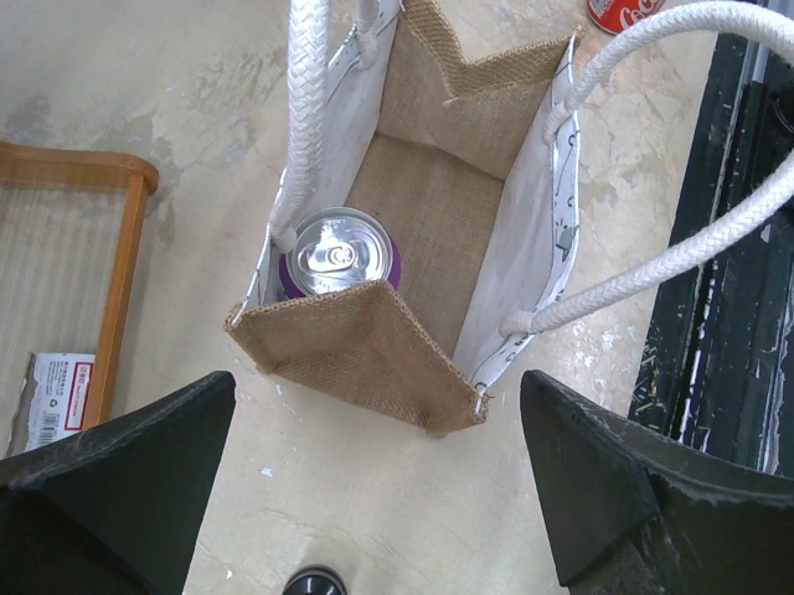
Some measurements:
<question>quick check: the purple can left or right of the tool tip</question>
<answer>left</answer>
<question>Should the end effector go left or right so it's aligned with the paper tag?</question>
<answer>left</answer>
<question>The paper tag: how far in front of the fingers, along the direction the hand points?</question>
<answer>9.1cm</answer>
